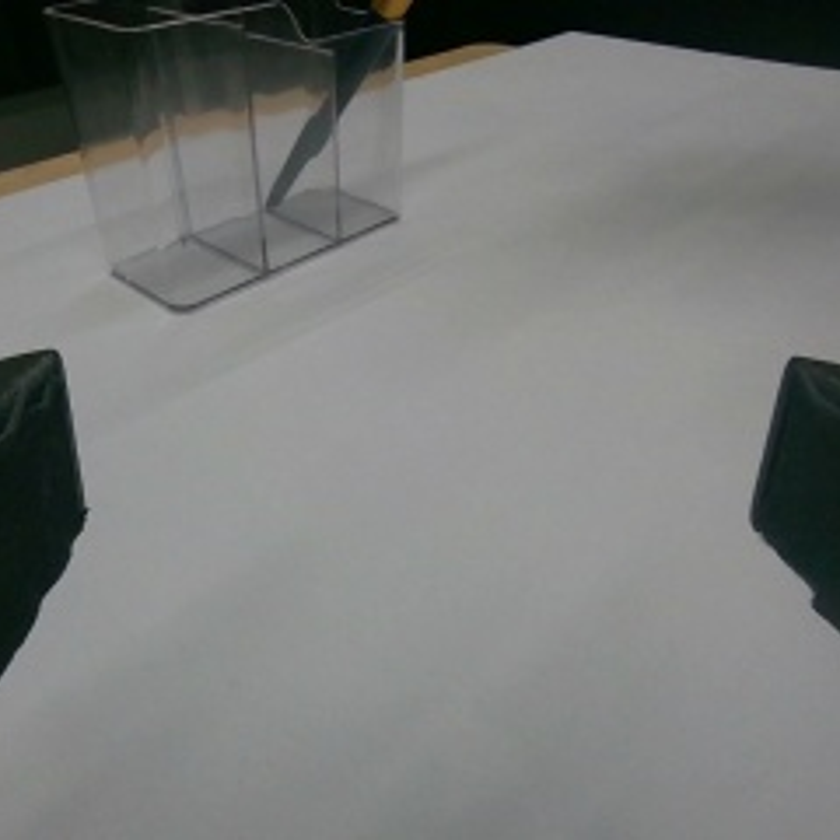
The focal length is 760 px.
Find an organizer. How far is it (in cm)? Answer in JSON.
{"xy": [232, 96], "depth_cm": 26.9}
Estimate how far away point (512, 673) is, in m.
0.166
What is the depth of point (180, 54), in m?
0.250
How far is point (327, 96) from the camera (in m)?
0.297
